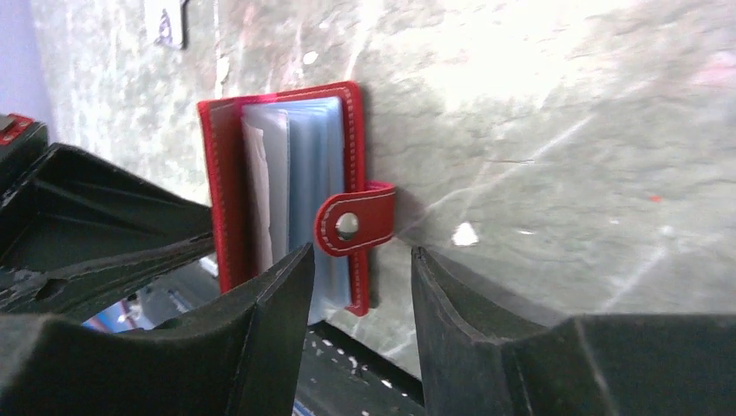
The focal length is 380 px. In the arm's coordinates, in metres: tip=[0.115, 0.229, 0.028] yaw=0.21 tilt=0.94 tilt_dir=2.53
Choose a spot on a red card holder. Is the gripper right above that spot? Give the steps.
Red card holder: pixel (366, 201)
Where the gripper would land: (360, 253)
Error right in the image ≈ 0.005 m
Error up in the image ≈ 0.022 m
Image right, in the arm's axes = (cos(yaw), sin(yaw)) = (cos(0.21), sin(0.21)) = (0.978, 0.208)
Image up, in the arm's axes = (-sin(yaw), cos(yaw)) = (-0.208, 0.978)
Move = error right × image right + error up × image up = 0.005 × (0.978, 0.208) + 0.022 × (-0.208, 0.978) = (0.000, 0.023) m
New position = tip + move = (0.115, 0.229) + (0.000, 0.023) = (0.115, 0.252) m
Distance to move = √(0.000² + 0.023²) = 0.023 m
Lined up (within 0.02 m)? 0.023 ≥ 0.02, so no
